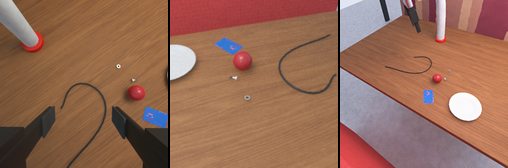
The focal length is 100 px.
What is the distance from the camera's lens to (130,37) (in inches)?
16.71

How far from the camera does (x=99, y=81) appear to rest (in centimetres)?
39.1

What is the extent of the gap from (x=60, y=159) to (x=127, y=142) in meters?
0.247

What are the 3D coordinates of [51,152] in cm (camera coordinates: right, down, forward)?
(-11.8, 24.3, 34.6)

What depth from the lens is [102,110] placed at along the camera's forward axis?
1.224 ft

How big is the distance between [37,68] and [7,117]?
221 mm

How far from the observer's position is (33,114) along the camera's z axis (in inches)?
14.31

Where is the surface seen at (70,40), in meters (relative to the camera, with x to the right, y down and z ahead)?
(-0.060, -0.184, 0.415)

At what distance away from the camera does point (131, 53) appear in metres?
0.413

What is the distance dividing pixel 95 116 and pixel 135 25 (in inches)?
16.75

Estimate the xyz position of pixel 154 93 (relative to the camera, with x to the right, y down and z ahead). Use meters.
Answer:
(0.273, 0.038, 0.389)

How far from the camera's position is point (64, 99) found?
0.370m

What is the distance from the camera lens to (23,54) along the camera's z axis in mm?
399

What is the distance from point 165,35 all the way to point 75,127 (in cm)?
53.1

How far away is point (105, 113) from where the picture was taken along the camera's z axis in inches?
14.43

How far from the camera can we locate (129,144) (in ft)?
1.172
